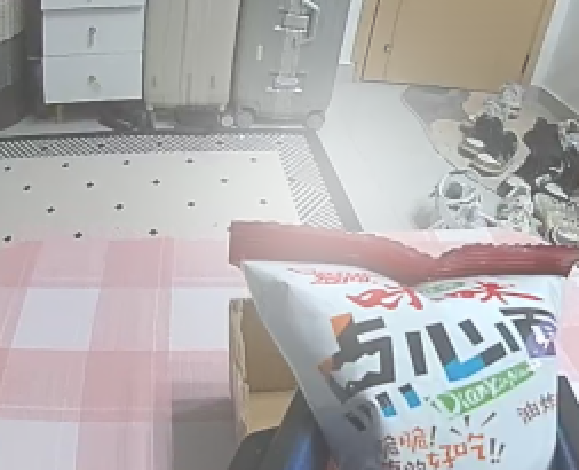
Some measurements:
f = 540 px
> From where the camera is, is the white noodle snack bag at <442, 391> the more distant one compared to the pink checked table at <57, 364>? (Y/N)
N.
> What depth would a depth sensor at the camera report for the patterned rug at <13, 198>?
Around 1.85 m.
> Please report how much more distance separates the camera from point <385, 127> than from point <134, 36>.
Around 0.54 m.
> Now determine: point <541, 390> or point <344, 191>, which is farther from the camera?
Point <344, 191>.
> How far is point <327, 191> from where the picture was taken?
Around 2.19 m.
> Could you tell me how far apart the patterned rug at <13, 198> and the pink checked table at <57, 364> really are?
Around 1.56 m.
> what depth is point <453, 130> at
Around 2.72 m.
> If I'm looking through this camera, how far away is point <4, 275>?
Around 0.64 m.
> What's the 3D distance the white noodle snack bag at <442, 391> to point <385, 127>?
Around 2.72 m.
